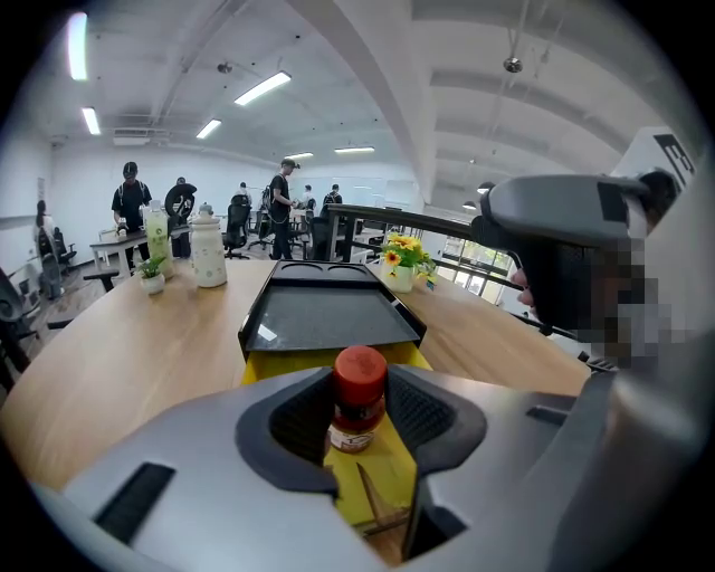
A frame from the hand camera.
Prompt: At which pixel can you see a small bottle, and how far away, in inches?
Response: <360, 400>, 3.8 inches

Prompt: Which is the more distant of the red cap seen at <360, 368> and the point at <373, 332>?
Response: point at <373, 332>

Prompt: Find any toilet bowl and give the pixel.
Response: Not in frame.

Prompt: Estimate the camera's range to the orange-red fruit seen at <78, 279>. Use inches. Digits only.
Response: Not in the image.

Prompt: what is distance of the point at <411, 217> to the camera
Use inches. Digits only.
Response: 34.6

